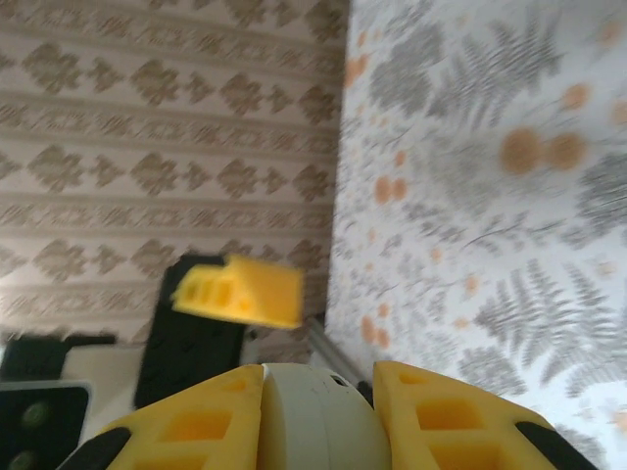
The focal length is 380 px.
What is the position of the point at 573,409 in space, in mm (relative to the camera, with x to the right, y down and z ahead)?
(191, 130, 281)

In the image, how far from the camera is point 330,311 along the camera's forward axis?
68.4cm

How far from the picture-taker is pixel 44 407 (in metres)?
0.156

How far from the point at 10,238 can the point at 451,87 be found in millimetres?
640

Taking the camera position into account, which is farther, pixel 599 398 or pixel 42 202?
pixel 42 202

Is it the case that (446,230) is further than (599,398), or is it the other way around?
(446,230)

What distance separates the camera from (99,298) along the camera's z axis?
2.047ft

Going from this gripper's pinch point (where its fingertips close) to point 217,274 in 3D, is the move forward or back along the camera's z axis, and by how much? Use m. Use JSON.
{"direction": "forward", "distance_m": 0.064}

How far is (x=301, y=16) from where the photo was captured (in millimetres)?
656

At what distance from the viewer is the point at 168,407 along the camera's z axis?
6.9 cm

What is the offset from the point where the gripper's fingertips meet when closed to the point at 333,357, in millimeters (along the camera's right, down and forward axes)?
(29, 178, 570)

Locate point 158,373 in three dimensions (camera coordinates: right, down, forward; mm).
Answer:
(-78, 68, 187)

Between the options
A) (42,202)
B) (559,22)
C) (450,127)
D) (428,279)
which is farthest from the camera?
(42,202)

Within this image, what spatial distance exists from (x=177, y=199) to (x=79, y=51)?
9.94 inches

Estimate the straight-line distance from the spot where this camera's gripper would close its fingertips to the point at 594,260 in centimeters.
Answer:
26.1

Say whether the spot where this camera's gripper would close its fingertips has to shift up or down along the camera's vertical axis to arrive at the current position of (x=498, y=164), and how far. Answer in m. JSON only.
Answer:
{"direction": "up", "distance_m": 0.099}

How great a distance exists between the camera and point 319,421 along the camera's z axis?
0.239 feet

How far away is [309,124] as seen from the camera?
2.290 feet

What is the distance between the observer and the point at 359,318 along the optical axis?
1.922 ft

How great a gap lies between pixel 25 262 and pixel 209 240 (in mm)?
274

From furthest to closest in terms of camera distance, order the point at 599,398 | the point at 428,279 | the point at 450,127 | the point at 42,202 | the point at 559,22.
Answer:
the point at 42,202
the point at 428,279
the point at 450,127
the point at 559,22
the point at 599,398

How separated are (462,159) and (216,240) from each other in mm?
446

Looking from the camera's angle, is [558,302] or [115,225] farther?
[115,225]

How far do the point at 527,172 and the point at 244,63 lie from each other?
1.629 ft

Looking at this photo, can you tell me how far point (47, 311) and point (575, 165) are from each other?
71.6cm

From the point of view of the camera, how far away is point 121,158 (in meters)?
0.598

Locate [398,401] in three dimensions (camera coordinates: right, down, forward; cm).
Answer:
(1.5, 3.1, 7.0)
